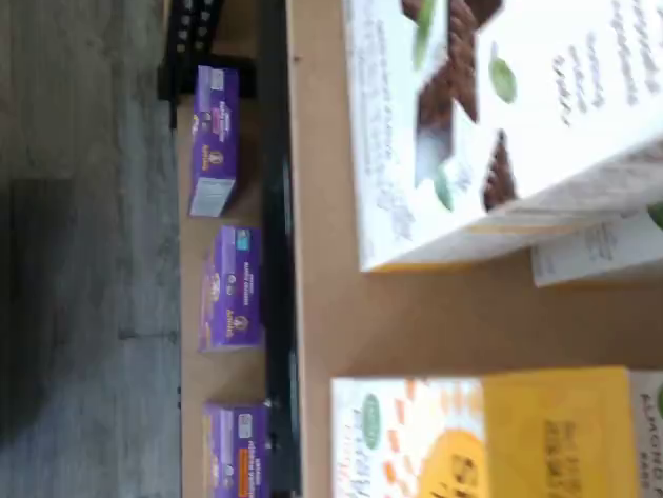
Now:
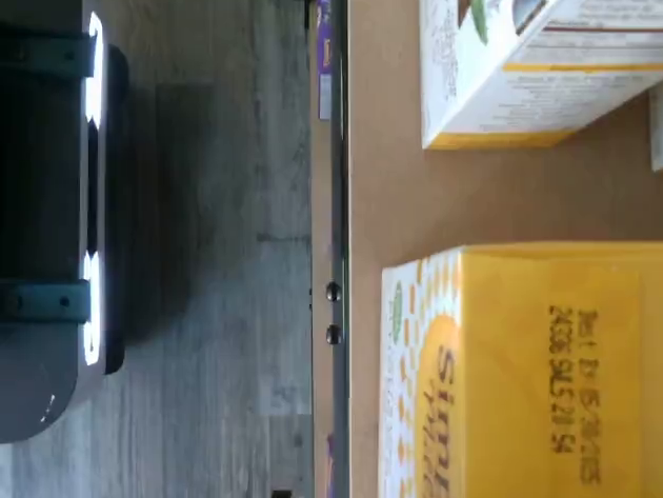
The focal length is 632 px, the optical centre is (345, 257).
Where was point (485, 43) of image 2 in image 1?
[450, 210]
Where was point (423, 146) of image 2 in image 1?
[362, 269]
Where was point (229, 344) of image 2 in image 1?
[87, 452]
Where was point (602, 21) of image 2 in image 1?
[550, 207]
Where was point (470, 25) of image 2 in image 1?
[432, 194]
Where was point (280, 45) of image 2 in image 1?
[145, 143]
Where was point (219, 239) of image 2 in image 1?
[76, 338]
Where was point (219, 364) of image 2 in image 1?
[75, 475]
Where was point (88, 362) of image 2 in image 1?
out of view
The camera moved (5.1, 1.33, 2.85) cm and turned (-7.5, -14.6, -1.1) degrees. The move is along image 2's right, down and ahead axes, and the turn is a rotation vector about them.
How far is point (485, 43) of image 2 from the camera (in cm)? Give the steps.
Same point in image 1: (450, 210)
Lens distortion: small
Corrected for the turn = (450, 210) rotated by (7.5, 14.6, 1.1) degrees = (633, 122)
Shift in x = 633 - 485 = 148 px
Pixels from centre = 633 - 345 = 288 px
Depth = (focal length * move right - pixels from centre * move ahead) / shift = (632 * 5.1 - 288 * 2.85) / 148 = (3223.2 - 820.8) / 148 = 2402.4 / 148 = 16.2 cm
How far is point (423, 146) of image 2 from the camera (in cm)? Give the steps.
Same point in image 1: (362, 269)
Lens distortion: small
Corrected for the turn = (362, 269) rotated by (7.5, 14.6, 1.1) degrees = (529, 186)
Shift in x = 529 - 423 = 106 px
Pixels from centre = 529 - 345 = 184 px
Depth = (focal length * move right - pixels from centre * move ahead) / shift = (632 * 5.1 - 184 * 2.85) / 106 = (3223.2 - 524.4) / 106 = 2698.8 / 106 = 25.5 cm
